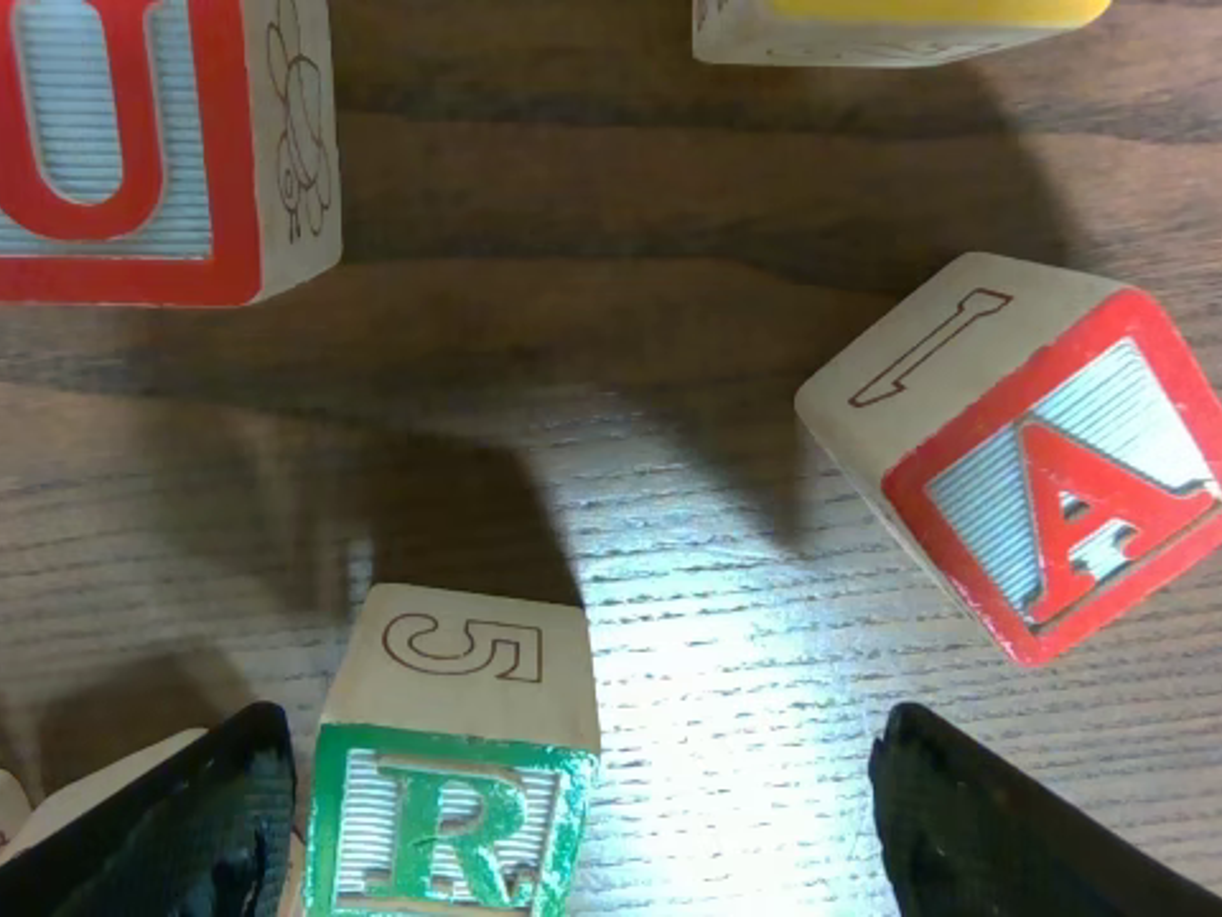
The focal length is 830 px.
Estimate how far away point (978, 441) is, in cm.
7.7
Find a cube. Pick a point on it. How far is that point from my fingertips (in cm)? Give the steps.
Where the fingertips would meet: at (568, 752), depth: about 9.5 cm
Cube: at (1019, 421), depth: about 7.7 cm
Ahead = object depth - fingertip depth = 7.7 - 9.5 = -1.8 cm
Right of the fingertips: about 4.2 cm
Down from the fingertips: about -3.7 cm
Distance = sqrt(ahead^2 + right^2 + down^2) = sqrt((-1.8)^2 + 4.2^2 + (-3.7)^2) = 5.9 cm
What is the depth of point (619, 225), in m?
0.099
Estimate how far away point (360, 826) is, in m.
0.089
